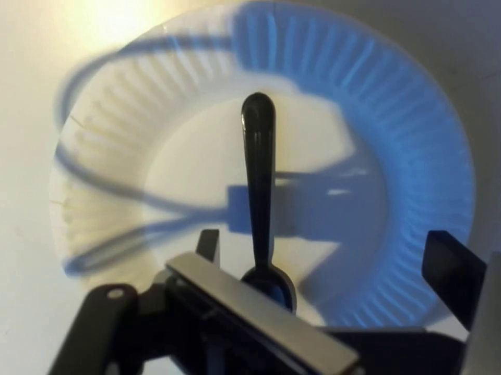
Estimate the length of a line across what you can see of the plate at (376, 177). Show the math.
Real size ≈ 21.4 cm
Edge pixels: (63, 125), (473, 191)
Apparent size = sqrt((473 - 63)^2 + (191 - 125)^2) = 415 px
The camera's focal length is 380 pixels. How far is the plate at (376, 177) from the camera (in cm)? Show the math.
Distance = focal length * real size / apparent size = 380 * 21.4 / 415 = 19.6 cm
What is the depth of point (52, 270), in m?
0.232
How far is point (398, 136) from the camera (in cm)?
19.6
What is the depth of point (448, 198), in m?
0.203
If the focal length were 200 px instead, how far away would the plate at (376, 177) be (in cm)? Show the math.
Distance = focal length * real size / apparent size = 200 * 21.4 / 415 = 10.3 cm
